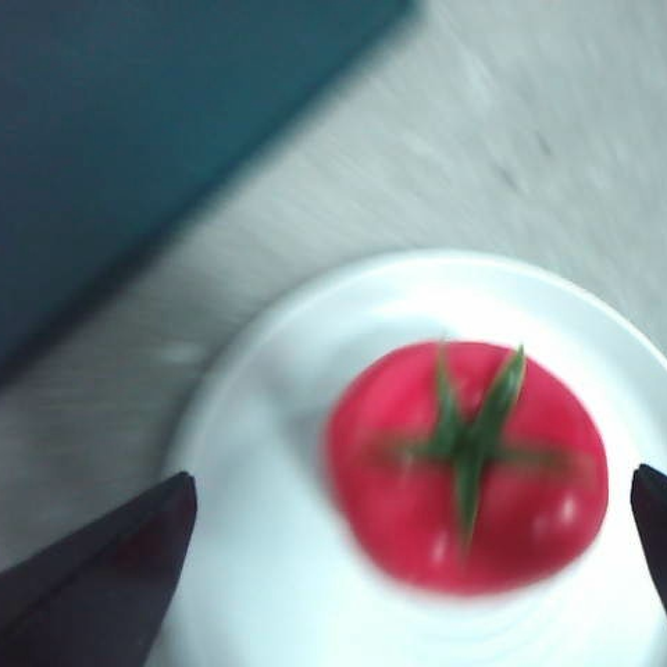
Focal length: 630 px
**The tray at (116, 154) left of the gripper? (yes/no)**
yes

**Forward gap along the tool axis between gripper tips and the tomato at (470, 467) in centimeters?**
3.6

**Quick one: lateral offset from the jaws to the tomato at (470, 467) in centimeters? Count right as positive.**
+1.3

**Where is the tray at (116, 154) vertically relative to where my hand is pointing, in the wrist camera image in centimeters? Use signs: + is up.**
+5.0

